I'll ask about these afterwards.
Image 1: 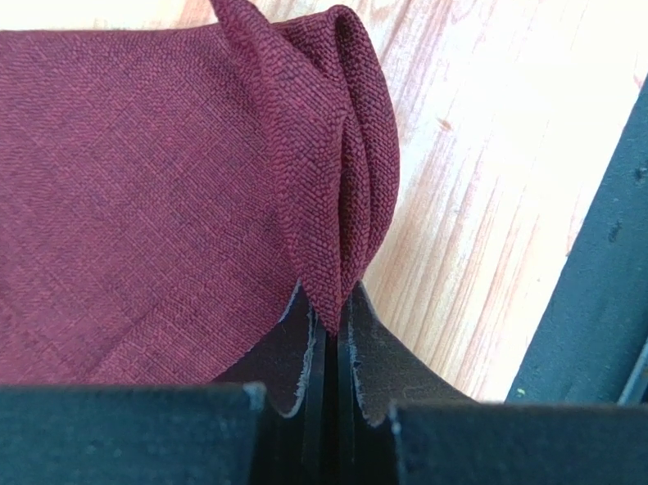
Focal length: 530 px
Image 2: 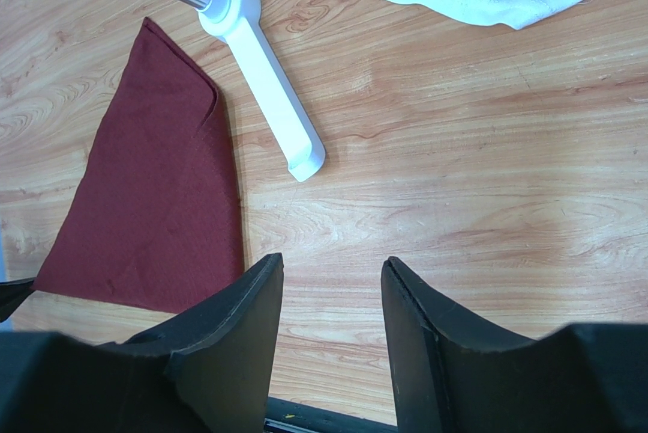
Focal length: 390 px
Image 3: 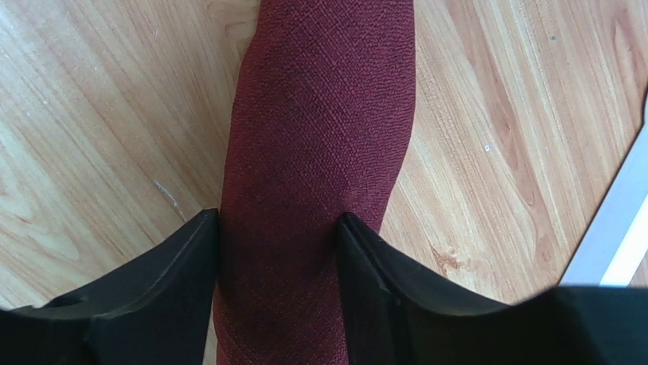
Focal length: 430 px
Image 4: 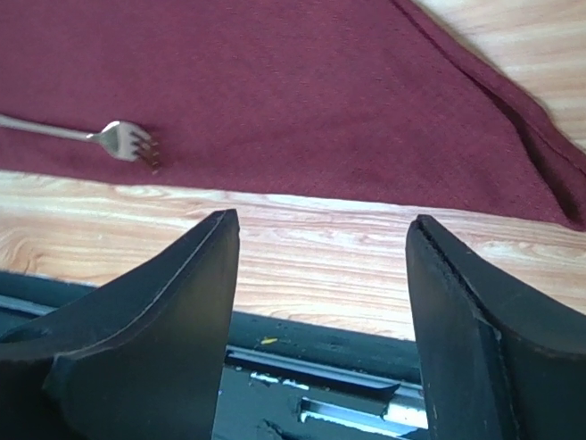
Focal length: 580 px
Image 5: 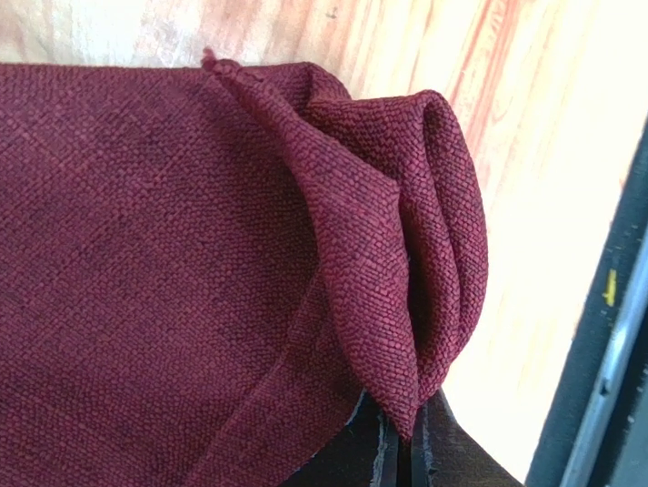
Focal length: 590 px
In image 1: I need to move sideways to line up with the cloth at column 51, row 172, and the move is 8.3 cm to the left.
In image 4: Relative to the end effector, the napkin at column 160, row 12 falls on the left.
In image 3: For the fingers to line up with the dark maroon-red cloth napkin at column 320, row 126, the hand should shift 1.4 cm to the right.
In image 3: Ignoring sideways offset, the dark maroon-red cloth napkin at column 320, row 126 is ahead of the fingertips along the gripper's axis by 1.3 cm.
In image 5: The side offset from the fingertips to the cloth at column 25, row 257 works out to 7.0 cm to the left.
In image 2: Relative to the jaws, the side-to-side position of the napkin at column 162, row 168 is 19.9 cm to the left.
